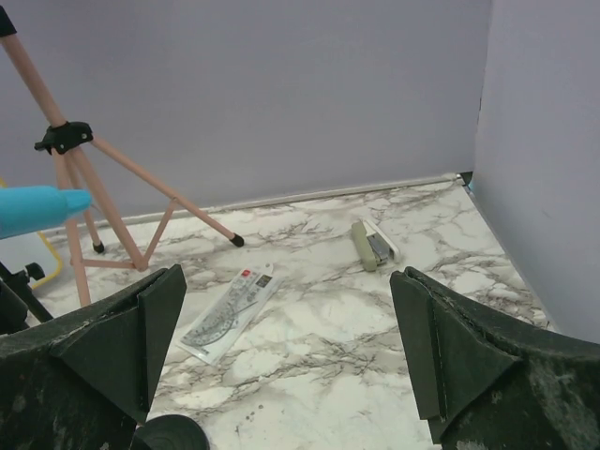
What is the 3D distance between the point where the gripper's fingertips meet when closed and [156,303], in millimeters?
51

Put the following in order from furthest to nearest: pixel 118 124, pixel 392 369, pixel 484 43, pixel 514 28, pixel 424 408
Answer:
pixel 118 124, pixel 484 43, pixel 514 28, pixel 392 369, pixel 424 408

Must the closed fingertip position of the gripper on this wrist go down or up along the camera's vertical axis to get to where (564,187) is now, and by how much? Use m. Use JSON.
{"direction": "up", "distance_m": 0.070}

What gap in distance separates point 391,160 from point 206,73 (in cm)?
39.5

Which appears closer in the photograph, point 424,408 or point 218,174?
point 424,408

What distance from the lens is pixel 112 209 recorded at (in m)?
0.562

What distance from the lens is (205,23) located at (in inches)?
23.92

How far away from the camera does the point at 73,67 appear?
650 mm

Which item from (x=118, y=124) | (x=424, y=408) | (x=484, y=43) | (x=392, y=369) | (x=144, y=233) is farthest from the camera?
(x=144, y=233)

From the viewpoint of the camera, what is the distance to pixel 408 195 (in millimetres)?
731

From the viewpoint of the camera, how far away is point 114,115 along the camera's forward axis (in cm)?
70.5

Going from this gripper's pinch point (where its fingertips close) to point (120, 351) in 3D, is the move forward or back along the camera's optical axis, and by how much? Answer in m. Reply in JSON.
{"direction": "back", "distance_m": 0.050}

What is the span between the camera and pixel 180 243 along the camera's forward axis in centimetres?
72.5

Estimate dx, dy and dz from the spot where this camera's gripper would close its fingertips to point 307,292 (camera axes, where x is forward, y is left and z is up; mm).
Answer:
(423, -14, -80)

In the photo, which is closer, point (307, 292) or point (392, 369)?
point (392, 369)

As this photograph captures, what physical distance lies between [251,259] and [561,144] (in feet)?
1.596

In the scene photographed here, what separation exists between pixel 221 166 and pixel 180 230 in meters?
0.158

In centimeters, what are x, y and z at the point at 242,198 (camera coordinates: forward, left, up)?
(81.9, 13.5, 6.5)

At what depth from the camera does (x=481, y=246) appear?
590 millimetres

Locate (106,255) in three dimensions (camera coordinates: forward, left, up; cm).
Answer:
(73.5, 39.6, -5.6)

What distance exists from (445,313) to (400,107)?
66.2cm

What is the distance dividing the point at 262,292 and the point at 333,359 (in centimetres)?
16.6

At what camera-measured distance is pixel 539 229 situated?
524 mm

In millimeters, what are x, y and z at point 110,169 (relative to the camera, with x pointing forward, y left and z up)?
(778, 411, 125)

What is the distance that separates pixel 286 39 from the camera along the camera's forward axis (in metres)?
0.622

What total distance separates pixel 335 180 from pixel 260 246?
22.7 centimetres
